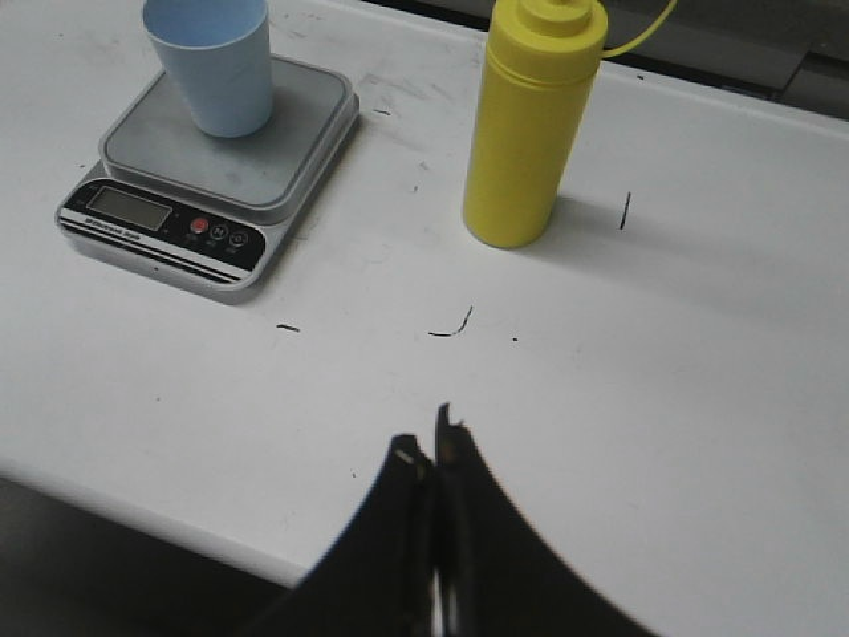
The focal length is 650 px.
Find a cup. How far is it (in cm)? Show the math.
Pixel: (222, 73)
Opposite edges: (166, 70), (270, 64)
Size in pixels = √((270 - 166)² + (70 - 64)²) = 104 px
Actual size ≈ 6.3 cm
Distance = focal length × actual size / size in pixels = 650 × 6.3 / 104 = 39.4 cm
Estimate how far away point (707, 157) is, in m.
0.526
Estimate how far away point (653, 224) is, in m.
0.486
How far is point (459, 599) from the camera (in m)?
0.068
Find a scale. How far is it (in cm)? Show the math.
Pixel: (181, 206)
Opposite edges: (123, 113), (301, 215)
Size in pixels = √((301 - 123)² + (215 - 113)²) = 205 px
Actual size ≈ 14.9 cm
Distance = focal length × actual size / size in pixels = 650 × 14.9 / 205 = 47.2 cm
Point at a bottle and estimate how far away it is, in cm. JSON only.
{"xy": [544, 43], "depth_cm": 33.0}
